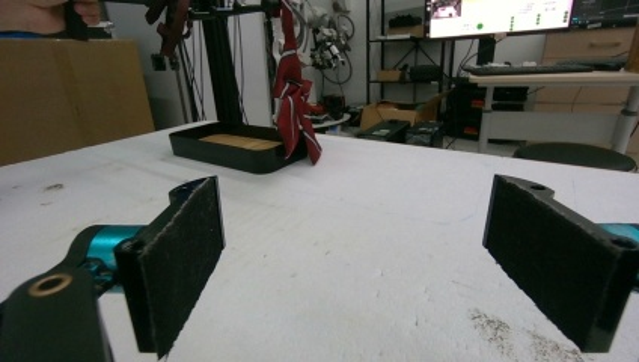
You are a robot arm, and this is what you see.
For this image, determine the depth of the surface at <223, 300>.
roughly 0.194 metres
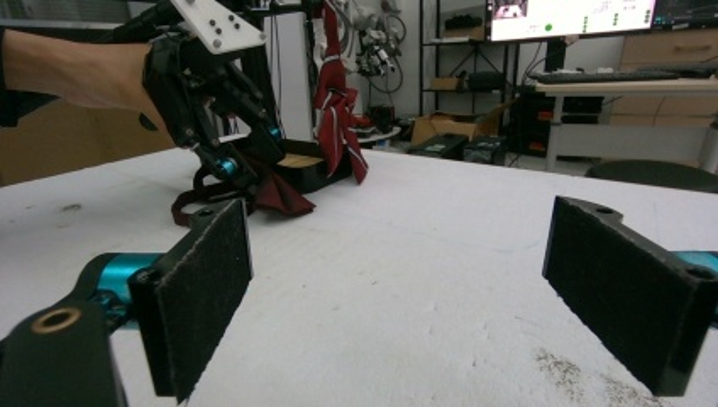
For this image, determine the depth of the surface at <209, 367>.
roughly 0.177 metres
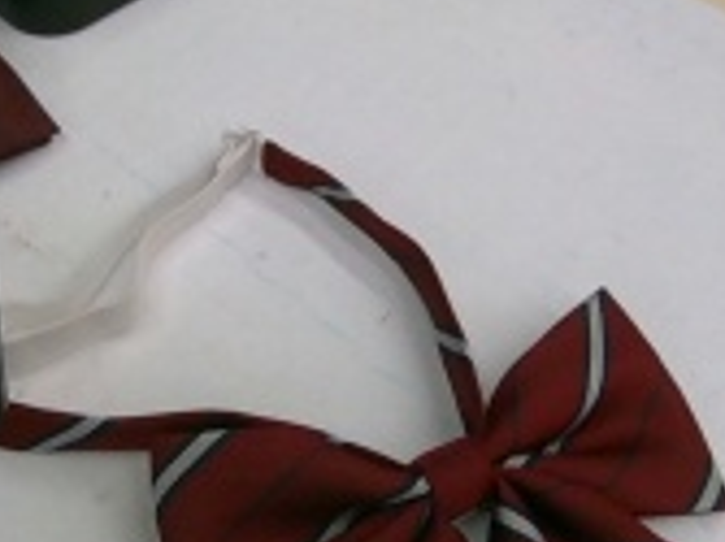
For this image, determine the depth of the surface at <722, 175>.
roughly 0.301 metres
